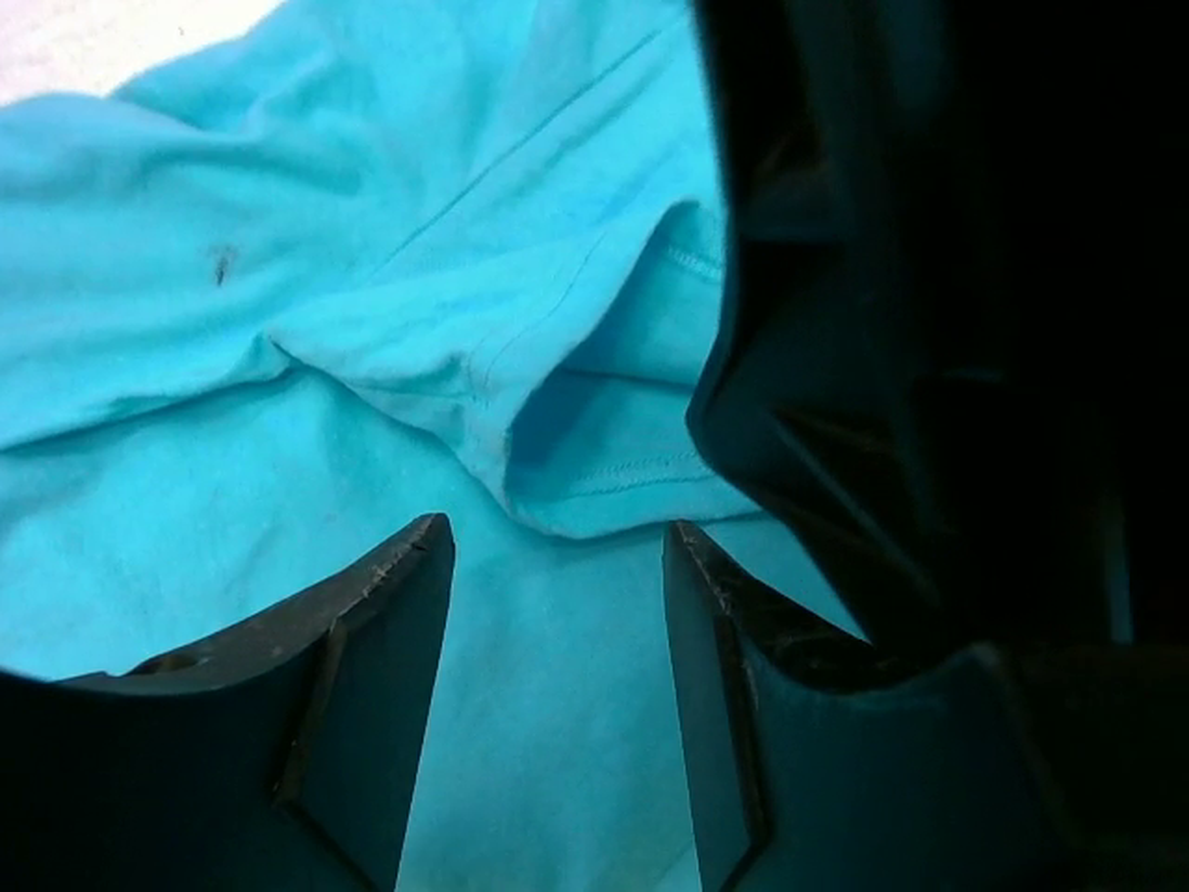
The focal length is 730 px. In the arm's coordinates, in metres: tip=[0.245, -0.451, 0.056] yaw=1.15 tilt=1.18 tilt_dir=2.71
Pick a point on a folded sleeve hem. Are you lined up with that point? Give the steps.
Folded sleeve hem: at (595, 446)
Spot straight below the gripper: (555, 564)
Error right in the image ≈ 0.010 m
Error up in the image ≈ 0.031 m
Image right, in the arm's axes = (cos(yaw), sin(yaw)) = (cos(1.15), sin(1.15)) = (0.408, 0.913)
Image up, in the arm's axes = (-sin(yaw), cos(yaw)) = (-0.913, 0.408)
Move = error right × image right + error up × image up = 0.010 × (0.408, 0.913) + 0.031 × (-0.913, 0.408) = (-0.024, 0.022) m
Goal = tip + move = (0.245, -0.451) + (-0.024, 0.022) = (0.221, -0.429) m
Length of the move = √((-0.024)² + 0.022²) = 0.033 m
Lined up (within 0.02 m)? 0.033 ≥ 0.02, so no
